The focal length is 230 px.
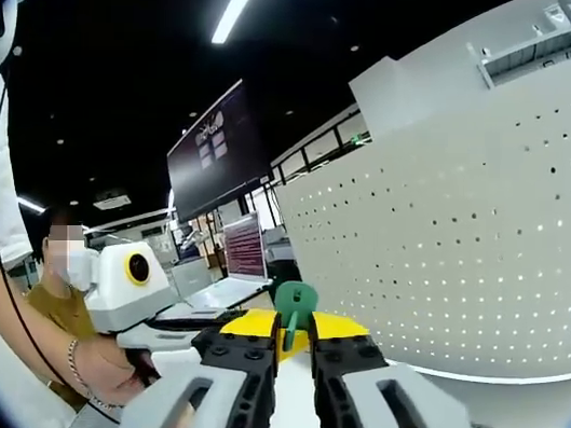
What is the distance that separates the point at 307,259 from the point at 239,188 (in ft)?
1.141

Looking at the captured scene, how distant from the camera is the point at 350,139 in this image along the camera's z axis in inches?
149.54

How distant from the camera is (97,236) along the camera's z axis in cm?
447.9

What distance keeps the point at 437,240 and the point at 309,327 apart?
19.9 cm

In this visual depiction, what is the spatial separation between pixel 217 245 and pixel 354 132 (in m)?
3.452

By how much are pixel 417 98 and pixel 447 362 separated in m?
2.808

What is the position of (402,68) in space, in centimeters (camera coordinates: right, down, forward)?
(144.0, -179.6, 213.5)

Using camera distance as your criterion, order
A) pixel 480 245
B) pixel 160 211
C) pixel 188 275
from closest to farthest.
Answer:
pixel 480 245 → pixel 188 275 → pixel 160 211

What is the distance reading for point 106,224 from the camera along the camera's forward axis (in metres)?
4.644

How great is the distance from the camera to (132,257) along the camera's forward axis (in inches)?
5.72

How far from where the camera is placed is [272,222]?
5.151 metres

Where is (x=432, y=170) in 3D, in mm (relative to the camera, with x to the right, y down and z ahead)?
(161, -46, 210)

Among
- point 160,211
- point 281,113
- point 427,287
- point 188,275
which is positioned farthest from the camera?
point 160,211

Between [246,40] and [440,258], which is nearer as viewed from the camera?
[440,258]

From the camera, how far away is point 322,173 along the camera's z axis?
360 mm

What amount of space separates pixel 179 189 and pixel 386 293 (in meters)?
0.922

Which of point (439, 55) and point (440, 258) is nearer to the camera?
point (440, 258)

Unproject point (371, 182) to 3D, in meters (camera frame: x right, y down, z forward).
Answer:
(0.114, -0.041, 0.285)

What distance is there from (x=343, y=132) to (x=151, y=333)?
13.823ft

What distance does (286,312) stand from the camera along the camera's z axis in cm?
12.4

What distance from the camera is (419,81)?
2026 mm

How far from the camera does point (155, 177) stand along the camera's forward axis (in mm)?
4233

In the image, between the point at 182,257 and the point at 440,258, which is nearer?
the point at 440,258
